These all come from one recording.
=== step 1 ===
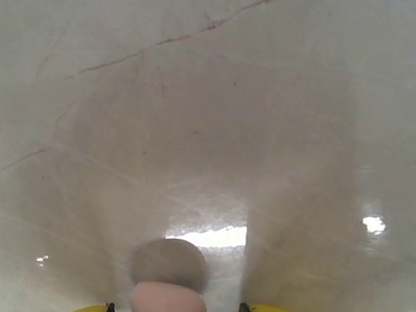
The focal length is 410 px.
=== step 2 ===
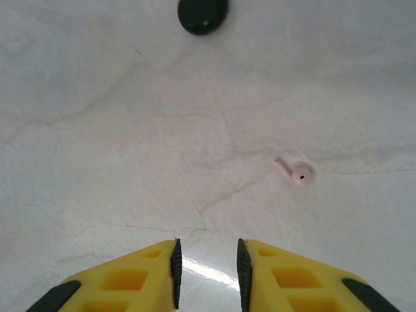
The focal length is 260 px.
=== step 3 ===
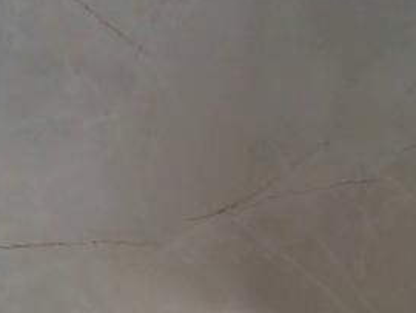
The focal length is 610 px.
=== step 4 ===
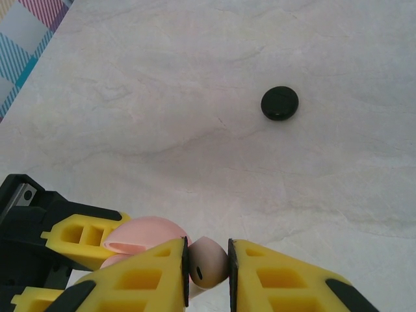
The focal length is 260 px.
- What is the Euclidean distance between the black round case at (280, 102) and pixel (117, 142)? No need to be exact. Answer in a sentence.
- Measured point to point, the black round case at (280, 102) and pixel (117, 142) are 27 cm apart.
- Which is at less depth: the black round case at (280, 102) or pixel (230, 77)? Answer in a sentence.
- Looking at the black round case at (280, 102) and pixel (230, 77), the camera sits closer to the black round case at (280, 102).
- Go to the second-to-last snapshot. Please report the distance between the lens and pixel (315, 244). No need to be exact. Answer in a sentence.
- Relative to the camera, pixel (315, 244) sits at a depth of 10 cm.
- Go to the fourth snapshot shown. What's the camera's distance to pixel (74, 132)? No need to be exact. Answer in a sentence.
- The camera is separated from pixel (74, 132) by 48 cm.
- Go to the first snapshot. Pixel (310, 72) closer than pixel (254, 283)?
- yes
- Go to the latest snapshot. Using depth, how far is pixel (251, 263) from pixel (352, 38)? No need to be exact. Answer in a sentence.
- Pixel (251, 263) and pixel (352, 38) are 40 cm apart.
